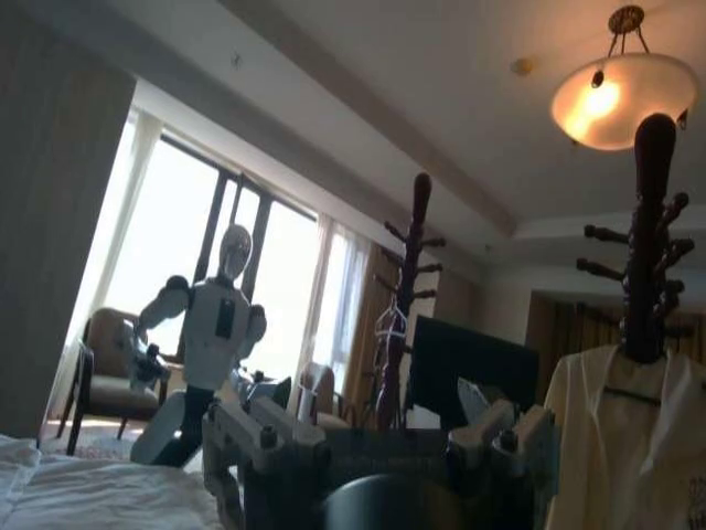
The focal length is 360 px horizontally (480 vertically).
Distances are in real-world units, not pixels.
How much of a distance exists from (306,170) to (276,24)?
134.8 centimetres

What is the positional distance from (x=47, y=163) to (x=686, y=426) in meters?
3.58

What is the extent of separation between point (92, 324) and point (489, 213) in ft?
12.84

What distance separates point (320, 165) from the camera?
3817mm

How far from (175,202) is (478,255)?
4005mm

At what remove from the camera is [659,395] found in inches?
34.02

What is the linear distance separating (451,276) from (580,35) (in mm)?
3525

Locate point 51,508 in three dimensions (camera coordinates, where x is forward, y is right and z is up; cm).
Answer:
(95.6, -82.8, -48.2)

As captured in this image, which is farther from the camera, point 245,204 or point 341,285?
point 341,285

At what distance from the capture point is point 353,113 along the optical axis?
9.574 feet

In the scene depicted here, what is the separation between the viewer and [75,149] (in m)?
2.69

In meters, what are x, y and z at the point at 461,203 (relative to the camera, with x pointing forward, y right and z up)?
(3.783, 1.078, 0.516)

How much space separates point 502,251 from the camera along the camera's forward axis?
4.69 metres

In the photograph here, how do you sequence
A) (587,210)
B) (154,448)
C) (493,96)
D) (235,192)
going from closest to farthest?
(154,448), (493,96), (587,210), (235,192)

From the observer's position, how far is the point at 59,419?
2.97m

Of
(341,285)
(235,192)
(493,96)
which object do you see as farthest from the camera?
(341,285)

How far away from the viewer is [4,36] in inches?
96.09

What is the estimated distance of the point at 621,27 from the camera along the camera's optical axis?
5.907 feet

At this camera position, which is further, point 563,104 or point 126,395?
point 126,395

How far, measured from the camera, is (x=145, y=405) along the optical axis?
282.8cm

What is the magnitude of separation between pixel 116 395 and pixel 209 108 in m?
1.90

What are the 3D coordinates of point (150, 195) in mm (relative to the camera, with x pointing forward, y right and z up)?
(3944, -2309, 605)

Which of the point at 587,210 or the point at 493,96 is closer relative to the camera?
the point at 493,96
